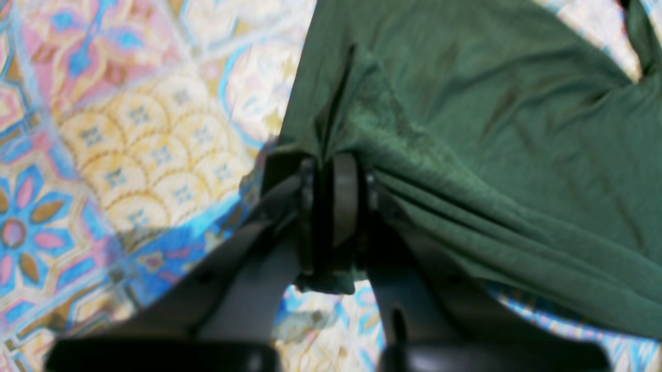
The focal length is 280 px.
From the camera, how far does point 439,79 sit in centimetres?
23.1

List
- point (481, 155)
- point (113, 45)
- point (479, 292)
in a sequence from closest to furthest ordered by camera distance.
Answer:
point (479, 292), point (113, 45), point (481, 155)

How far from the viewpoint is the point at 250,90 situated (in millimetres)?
203

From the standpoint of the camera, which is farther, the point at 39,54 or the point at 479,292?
the point at 39,54

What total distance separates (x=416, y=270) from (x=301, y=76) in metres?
0.186

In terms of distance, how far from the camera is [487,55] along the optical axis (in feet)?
0.814

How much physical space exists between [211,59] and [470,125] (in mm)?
208

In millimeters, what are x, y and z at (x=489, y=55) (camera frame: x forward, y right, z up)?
(248, 136, 120)

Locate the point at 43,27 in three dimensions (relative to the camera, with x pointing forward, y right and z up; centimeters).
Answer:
(17.4, -18.6, 10.3)

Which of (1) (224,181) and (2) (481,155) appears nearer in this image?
(1) (224,181)

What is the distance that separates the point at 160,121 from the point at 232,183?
0.061 m

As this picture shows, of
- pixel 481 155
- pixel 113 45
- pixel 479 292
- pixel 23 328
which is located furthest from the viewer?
pixel 481 155

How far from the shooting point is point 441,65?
0.767ft

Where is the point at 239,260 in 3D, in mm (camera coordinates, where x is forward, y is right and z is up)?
(67, -23, -17)

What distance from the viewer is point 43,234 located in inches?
6.35

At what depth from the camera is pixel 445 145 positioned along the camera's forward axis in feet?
0.729

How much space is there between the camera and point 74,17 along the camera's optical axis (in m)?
0.179

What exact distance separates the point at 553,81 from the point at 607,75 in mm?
77

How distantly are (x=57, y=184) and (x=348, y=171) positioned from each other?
18.4cm

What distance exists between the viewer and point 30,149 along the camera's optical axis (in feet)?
0.539

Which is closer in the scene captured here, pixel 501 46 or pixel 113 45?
pixel 113 45

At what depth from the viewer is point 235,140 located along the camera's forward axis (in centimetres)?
19.6

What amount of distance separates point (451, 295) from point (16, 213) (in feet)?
0.762
